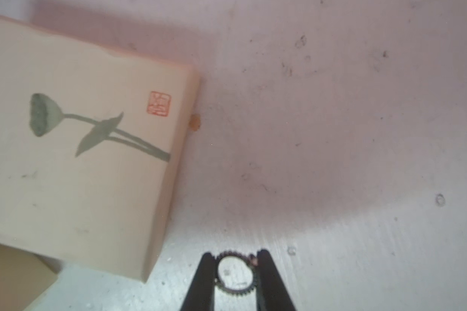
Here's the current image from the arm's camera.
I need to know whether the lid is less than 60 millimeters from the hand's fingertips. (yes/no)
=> No
